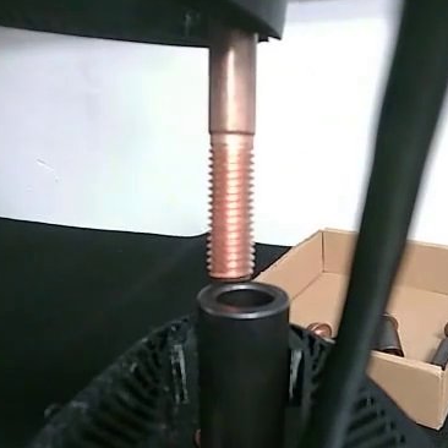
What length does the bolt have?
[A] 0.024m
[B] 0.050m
[B] 0.050m
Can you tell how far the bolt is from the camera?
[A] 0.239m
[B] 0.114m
[B] 0.114m
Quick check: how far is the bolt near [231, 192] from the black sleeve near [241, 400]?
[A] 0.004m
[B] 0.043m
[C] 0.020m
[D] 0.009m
[B] 0.043m
